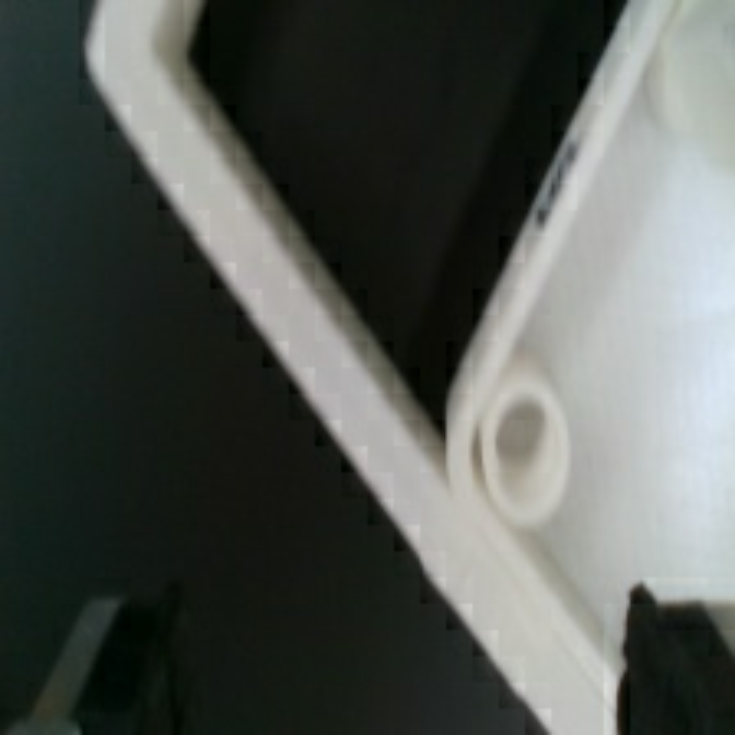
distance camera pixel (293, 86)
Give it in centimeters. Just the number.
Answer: 22.5
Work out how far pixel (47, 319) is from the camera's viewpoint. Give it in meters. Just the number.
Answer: 0.254
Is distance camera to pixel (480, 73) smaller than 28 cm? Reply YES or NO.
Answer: YES
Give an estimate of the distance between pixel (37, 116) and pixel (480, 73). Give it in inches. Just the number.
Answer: 7.9
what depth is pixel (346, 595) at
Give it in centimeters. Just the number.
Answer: 25.5
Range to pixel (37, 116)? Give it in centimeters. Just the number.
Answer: 24.0
